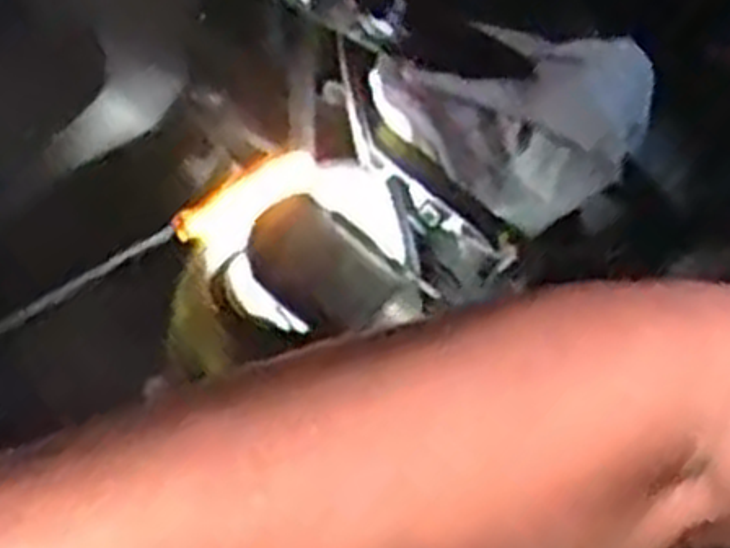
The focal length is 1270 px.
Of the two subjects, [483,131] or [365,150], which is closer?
[483,131]

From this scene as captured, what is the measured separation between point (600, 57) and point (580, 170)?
0.248 feet

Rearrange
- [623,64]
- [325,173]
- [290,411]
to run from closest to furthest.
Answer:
[290,411] → [623,64] → [325,173]

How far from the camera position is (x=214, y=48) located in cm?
95.2

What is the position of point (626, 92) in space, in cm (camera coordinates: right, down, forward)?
(16.8, -11.7, 80.7)

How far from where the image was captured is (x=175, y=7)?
3.114ft

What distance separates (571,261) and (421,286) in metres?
0.114

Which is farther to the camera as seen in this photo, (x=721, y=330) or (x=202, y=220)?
(x=202, y=220)

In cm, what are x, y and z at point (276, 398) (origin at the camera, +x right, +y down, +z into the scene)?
(-2.2, 3.0, 31.1)

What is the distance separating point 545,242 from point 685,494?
550 mm

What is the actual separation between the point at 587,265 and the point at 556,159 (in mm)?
116

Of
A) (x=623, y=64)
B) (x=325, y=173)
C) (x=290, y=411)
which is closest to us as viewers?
(x=290, y=411)

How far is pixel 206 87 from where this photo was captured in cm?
95.5

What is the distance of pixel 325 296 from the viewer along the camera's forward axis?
84.6cm

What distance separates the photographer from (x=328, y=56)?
3.095 ft

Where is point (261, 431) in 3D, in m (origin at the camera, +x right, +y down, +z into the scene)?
(-0.024, 0.037, 0.299)

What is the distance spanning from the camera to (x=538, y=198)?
792mm

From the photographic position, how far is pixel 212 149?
95.5 centimetres

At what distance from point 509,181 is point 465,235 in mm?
46

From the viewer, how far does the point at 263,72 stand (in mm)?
950

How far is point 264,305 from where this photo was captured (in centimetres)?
86.2

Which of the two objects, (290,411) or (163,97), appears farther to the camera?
(163,97)

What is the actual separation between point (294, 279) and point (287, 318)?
0.027m
